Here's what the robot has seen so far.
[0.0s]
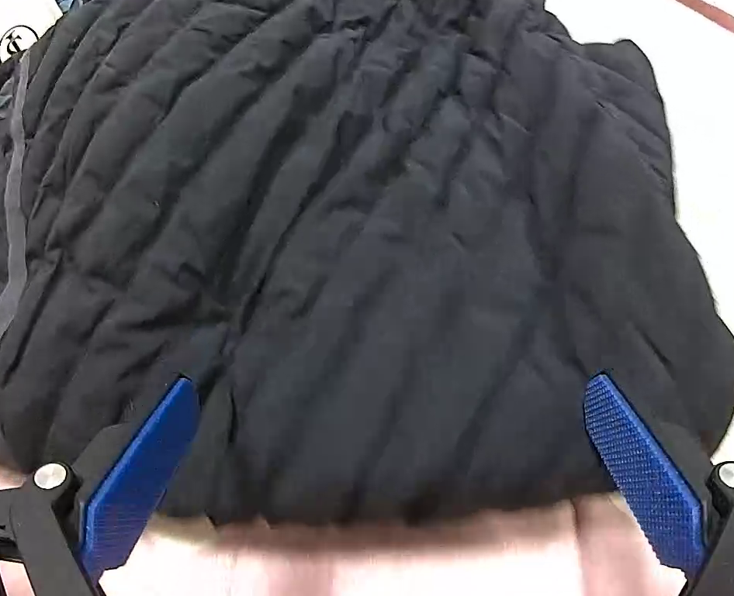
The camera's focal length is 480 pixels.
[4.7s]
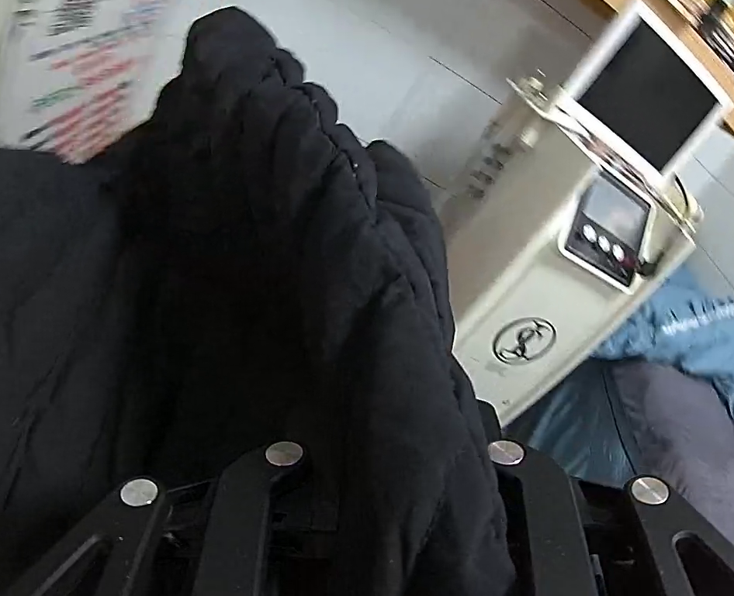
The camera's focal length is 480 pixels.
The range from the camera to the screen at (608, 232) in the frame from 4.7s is 82.1cm.
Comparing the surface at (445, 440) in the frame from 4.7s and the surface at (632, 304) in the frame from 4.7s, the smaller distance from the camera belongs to the surface at (445, 440) in the frame from 4.7s.
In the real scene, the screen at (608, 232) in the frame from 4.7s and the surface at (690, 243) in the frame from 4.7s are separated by 19.2cm, point to point.
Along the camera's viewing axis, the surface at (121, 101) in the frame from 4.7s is 108.2cm out.
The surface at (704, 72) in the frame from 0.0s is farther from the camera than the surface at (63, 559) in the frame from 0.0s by 17.2cm.
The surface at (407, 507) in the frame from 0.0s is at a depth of 13.6cm.
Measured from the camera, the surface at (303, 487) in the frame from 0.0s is 13.7cm away.
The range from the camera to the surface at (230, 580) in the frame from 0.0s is 14.5cm.
